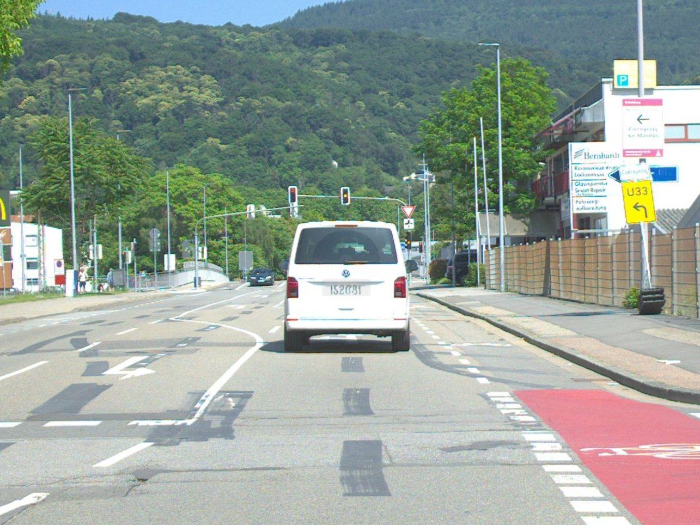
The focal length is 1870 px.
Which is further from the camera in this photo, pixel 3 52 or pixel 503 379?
pixel 3 52

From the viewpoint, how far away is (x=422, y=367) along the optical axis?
24.3m

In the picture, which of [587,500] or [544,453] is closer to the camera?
[587,500]

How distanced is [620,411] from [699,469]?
15.4 ft

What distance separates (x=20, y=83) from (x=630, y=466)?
29.9m

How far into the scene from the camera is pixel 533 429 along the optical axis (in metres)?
15.8

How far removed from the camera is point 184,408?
60.4 ft

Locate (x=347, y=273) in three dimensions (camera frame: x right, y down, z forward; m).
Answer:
(-0.04, 0.16, 27.06)

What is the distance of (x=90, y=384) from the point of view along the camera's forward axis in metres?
21.5

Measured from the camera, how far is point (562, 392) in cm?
1989

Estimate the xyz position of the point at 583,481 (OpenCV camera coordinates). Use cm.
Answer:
(153, 142, 1218)

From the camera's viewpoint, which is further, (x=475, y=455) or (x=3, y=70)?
(x=3, y=70)

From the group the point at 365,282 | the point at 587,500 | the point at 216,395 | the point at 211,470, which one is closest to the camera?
the point at 587,500

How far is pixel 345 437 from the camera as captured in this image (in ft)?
50.5

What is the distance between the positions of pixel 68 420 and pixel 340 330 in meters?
9.98

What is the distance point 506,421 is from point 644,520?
6.48 m

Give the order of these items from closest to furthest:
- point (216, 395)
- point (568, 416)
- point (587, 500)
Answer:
point (587, 500)
point (568, 416)
point (216, 395)

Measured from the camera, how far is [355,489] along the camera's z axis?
11843 millimetres

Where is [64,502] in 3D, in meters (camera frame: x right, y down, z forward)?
(-1.76, 1.47, 11.52)

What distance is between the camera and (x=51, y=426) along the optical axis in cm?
1688

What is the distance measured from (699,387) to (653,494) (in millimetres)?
7771

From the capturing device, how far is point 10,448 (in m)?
14.9

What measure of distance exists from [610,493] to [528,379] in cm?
1051
